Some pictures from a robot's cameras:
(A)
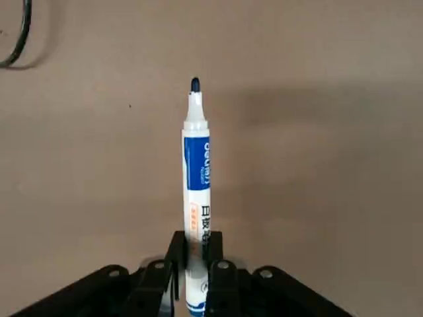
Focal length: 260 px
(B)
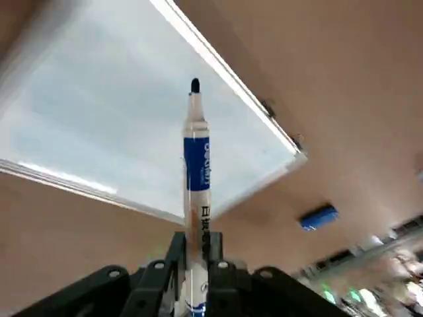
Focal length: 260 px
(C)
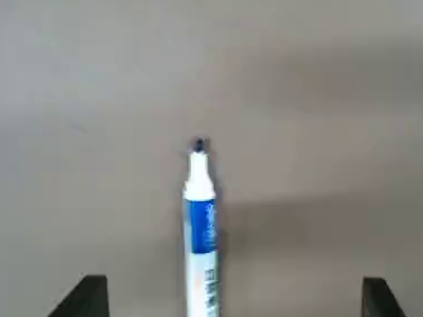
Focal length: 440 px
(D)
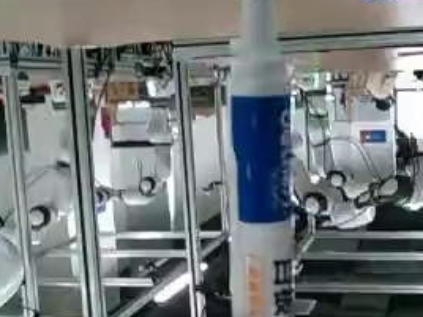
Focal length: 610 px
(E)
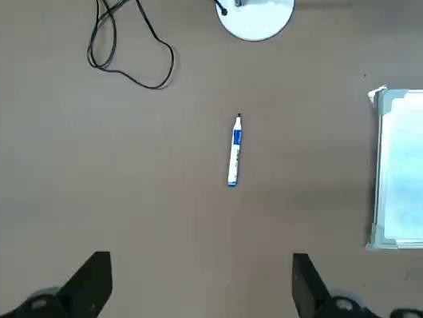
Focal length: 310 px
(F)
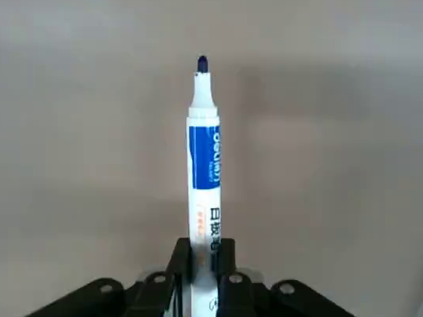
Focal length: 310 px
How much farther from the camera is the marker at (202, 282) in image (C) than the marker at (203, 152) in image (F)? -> 11.1 cm.
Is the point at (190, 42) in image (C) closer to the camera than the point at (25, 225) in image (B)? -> Yes.
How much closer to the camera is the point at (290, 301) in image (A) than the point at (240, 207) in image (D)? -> 4.7 cm.
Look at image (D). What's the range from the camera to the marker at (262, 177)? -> 13.0 cm.
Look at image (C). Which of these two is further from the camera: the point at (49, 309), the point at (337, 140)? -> The point at (49, 309).
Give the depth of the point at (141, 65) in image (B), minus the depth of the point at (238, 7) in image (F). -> 10.1 cm.
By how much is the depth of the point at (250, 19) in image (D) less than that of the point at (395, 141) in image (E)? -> 42.6 cm.
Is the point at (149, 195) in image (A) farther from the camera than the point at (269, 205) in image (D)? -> Yes.
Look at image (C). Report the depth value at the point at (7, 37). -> 24.2 cm.
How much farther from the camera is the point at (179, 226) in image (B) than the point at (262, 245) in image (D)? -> 46.1 cm.
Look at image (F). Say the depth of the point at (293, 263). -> 23.3 cm.
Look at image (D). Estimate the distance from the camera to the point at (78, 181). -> 151.1 cm.
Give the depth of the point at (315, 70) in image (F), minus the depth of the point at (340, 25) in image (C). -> -2.9 cm.
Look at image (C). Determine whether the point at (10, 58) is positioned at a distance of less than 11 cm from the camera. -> No.
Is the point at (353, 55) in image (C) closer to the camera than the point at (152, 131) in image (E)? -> Yes.
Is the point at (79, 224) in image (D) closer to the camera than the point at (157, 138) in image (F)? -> No.
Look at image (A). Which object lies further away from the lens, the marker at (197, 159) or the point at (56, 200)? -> The point at (56, 200).
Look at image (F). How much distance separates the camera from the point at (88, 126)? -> 19.4 cm.
